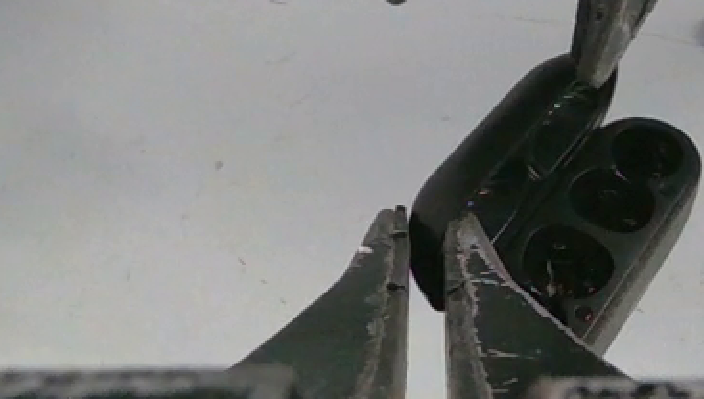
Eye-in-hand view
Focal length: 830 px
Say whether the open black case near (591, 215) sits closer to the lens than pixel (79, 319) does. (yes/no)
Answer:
Yes.
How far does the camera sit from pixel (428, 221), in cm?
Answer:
14.5 centimetres.
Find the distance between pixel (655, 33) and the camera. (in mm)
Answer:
437 millimetres.
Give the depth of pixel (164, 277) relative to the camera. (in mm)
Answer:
453 millimetres.
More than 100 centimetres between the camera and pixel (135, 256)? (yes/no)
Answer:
No.
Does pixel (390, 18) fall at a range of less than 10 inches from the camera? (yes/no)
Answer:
No.
